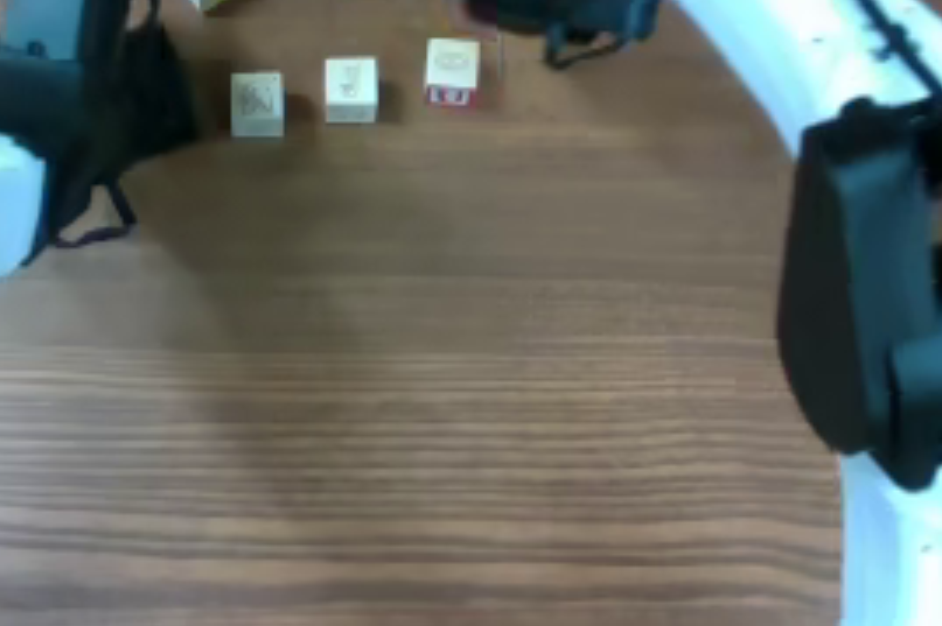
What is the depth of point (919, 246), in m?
0.511
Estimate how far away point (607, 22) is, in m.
0.835
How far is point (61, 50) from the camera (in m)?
0.724
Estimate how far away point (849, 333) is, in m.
0.520
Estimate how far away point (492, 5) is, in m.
0.834
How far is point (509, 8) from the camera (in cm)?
83.4
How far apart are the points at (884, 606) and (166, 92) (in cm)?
43.3
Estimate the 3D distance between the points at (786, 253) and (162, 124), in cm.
38.6
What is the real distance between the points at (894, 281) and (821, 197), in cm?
3.6
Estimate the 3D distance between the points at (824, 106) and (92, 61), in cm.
34.9
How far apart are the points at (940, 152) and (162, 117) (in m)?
0.422
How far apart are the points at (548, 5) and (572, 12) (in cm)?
1.3
